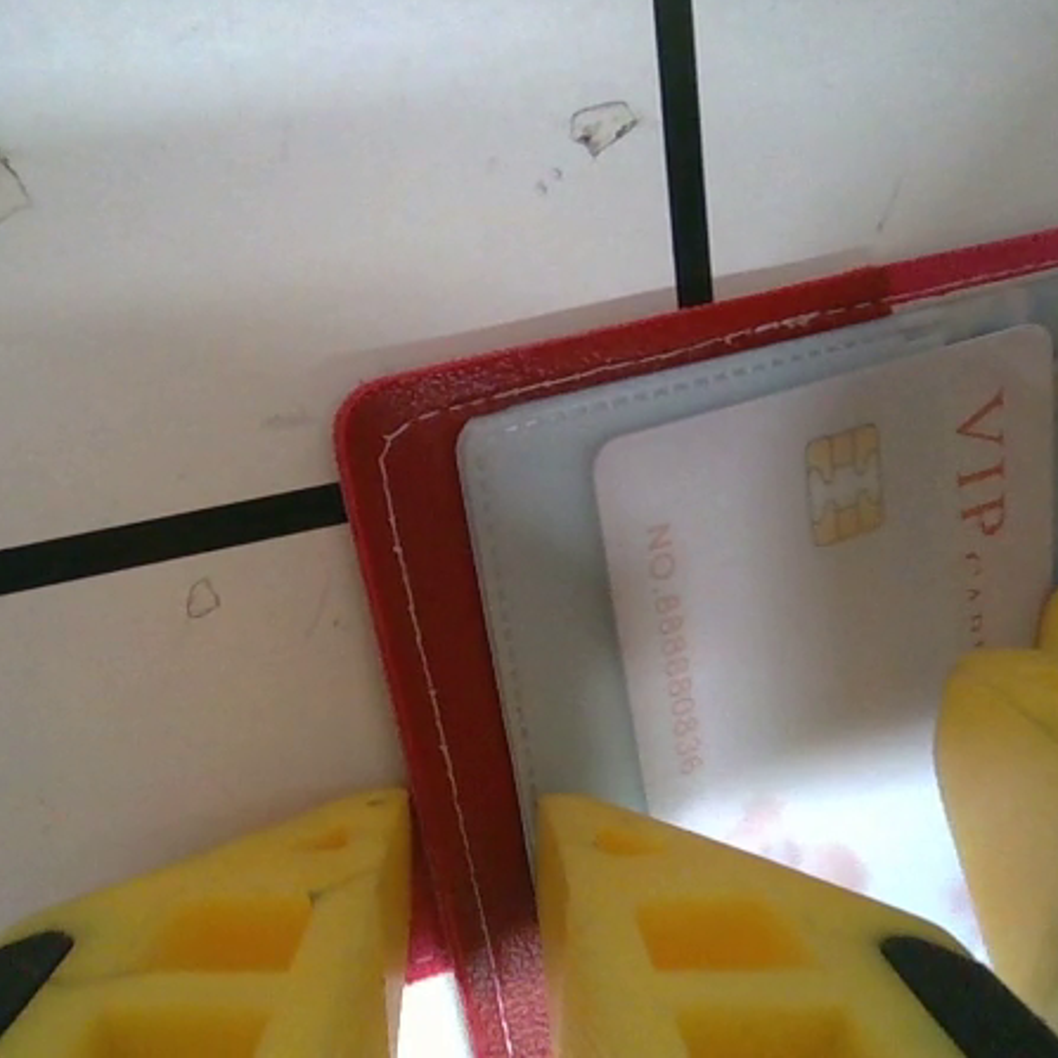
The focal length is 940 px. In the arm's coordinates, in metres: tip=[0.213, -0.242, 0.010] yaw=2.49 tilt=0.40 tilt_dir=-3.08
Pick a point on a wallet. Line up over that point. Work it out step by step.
Wallet: at (441, 453)
Where the gripper would land: (473, 836)
Gap right in the picture ≈ -0.003 m
Gap up in the picture ≈ 0.040 m
Picture right, in the arm's axes = (cos(yaw), sin(yaw)) = (cos(2.49), sin(2.49)) = (-0.795, 0.606)
Picture up, in the arm's axes = (-sin(yaw), cos(yaw)) = (-0.606, -0.795)
Move = gap right * picture right + gap up * picture up = -0.003 * (-0.795, 0.606) + 0.040 * (-0.606, -0.795) = (-0.022, -0.034) m
Target = tip + move = (0.213, -0.242) + (-0.022, -0.034) = (0.191, -0.276) m
Length of the move = sqrt((-0.022)^2 + (-0.034)^2) = 0.040 m
Already lined up (within 0.02 m)? 0.040 >= 0.02, so no
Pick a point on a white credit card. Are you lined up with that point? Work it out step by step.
White credit card: at (824, 538)
Where the gripper would land: (473, 836)
Gap right in the picture ≈ 0.035 m
Gap up in the picture ≈ 0.029 m
Picture right, in the arm's axes = (cos(yaw), sin(yaw)) = (cos(2.49), sin(2.49)) = (-0.795, 0.606)
Picture up, in the arm's axes = (-sin(yaw), cos(yaw)) = (-0.606, -0.795)
Move = gap right * picture right + gap up * picture up = 0.035 * (-0.795, 0.606) + 0.029 * (-0.606, -0.795) = (-0.045, -0.002) m
Target = tip + move = (0.213, -0.242) + (-0.045, -0.002) = (0.168, -0.244) m
Length of the move = sqrt((-0.045)^2 + (-0.002)^2) = 0.045 m
Lined up (within 0.02 m)? 0.045 >= 0.02, so no
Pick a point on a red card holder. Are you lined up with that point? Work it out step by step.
Red card holder: at (403, 420)
Where the gripper would land: (473, 836)
Gap right in the picture ≈ -0.006 m
Gap up in the picture ≈ 0.042 m
Picture right, in the arm's axes = (cos(yaw), sin(yaw)) = (cos(2.49), sin(2.49)) = (-0.795, 0.606)
Picture up, in the arm's axes = (-sin(yaw), cos(yaw)) = (-0.606, -0.795)
Move = gap right * picture right + gap up * picture up = -0.006 * (-0.795, 0.606) + 0.042 * (-0.606, -0.795) = (-0.021, -0.037) m
Target = tip + move = (0.213, -0.242) + (-0.021, -0.037) = (0.192, -0.279) m
Length of the move = sqrt((-0.021)^2 + (-0.037)^2) = 0.043 m
Lined up (within 0.02 m)? 0.043 >= 0.02, so no
